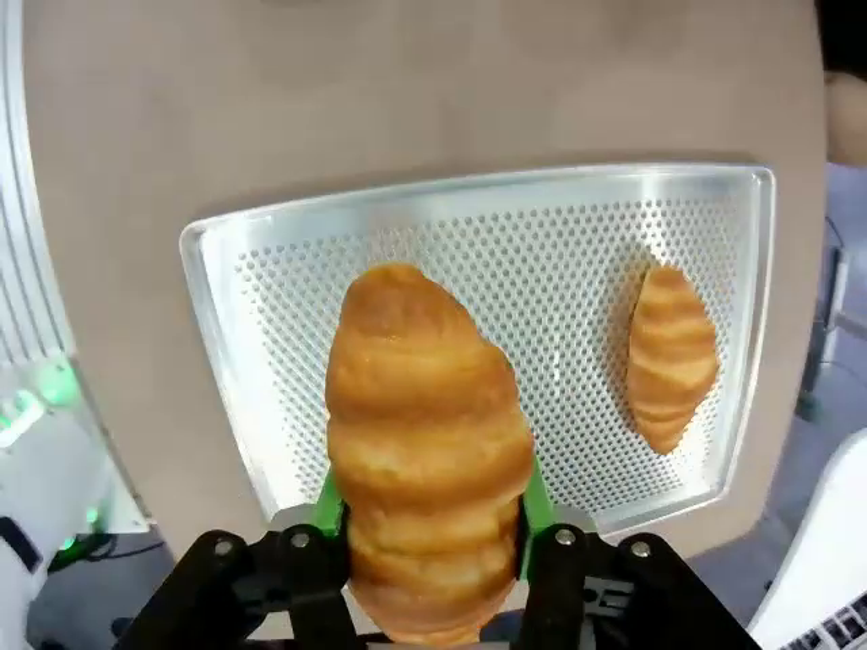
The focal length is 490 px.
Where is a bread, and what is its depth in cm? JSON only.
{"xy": [428, 432], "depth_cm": 10.2}
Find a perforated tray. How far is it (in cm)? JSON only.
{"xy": [546, 251], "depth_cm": 30.1}
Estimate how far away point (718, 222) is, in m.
0.307
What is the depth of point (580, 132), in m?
0.274
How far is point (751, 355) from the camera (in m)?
0.350
